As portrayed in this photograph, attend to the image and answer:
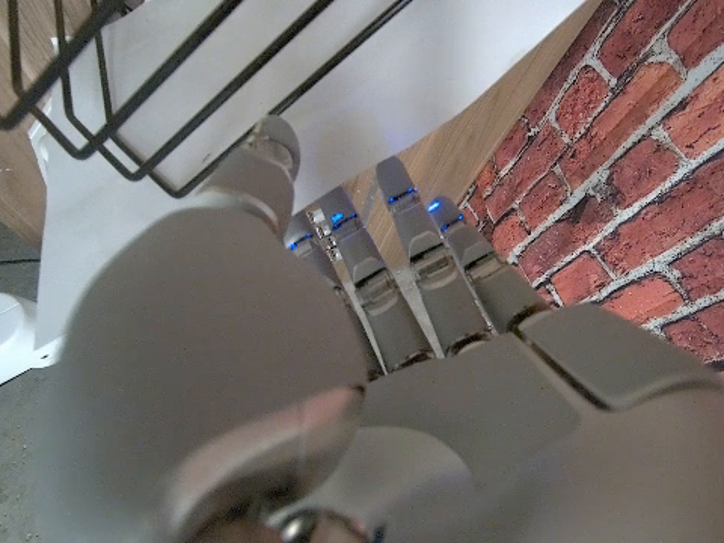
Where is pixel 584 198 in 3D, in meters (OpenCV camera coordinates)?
(0.353, -0.106, 0.502)

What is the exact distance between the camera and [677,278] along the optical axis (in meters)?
0.41

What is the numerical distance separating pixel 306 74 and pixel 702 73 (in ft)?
1.57

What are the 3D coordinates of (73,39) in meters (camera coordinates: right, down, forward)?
(-0.081, -0.060, 0.106)

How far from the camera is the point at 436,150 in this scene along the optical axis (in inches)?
23.23

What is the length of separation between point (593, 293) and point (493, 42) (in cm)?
52.7

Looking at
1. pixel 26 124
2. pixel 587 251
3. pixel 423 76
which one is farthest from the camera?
pixel 587 251

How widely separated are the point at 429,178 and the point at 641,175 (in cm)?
34.3

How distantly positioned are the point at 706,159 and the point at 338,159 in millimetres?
481

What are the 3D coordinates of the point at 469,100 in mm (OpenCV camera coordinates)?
(41, -58, 123)

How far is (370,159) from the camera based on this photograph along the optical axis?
0.14 metres

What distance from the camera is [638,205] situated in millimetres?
433

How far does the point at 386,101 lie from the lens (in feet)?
0.44

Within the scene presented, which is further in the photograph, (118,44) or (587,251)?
(587,251)

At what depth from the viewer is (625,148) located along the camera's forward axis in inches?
17.09

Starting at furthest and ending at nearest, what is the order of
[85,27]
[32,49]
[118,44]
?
[32,49]
[118,44]
[85,27]

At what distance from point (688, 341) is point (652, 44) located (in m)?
0.36

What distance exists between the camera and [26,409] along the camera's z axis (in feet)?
2.21

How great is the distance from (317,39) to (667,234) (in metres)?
0.51

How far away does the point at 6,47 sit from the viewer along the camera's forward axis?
28.3 cm

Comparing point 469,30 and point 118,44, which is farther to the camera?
point 118,44

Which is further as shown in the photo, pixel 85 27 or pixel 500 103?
pixel 500 103

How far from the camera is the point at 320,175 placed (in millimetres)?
146
